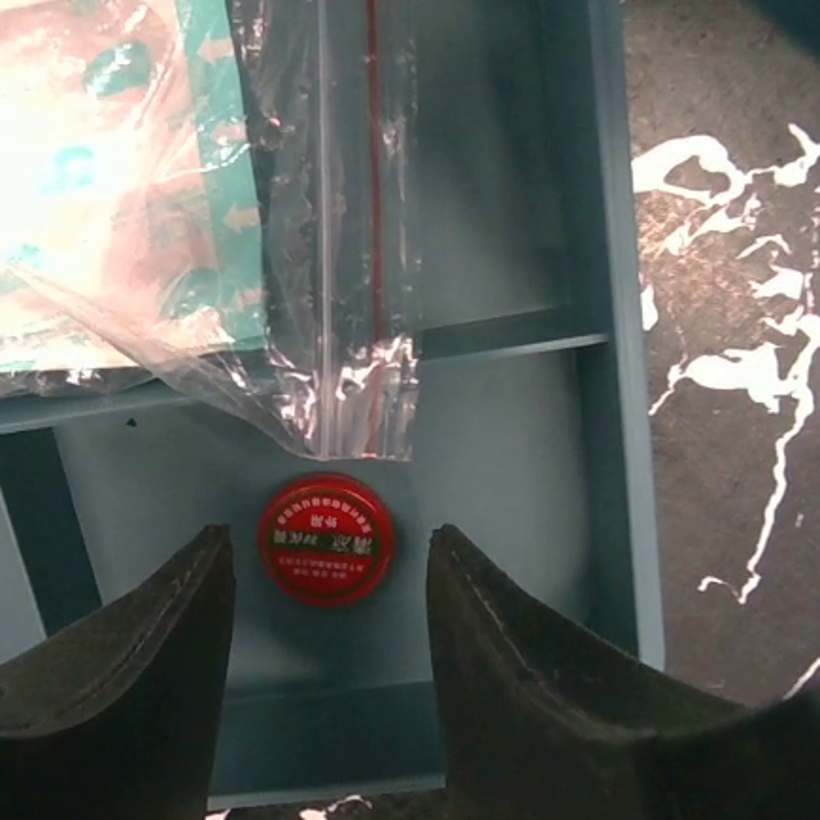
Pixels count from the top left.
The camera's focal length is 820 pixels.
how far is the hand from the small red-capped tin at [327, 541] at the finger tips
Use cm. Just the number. 0.8
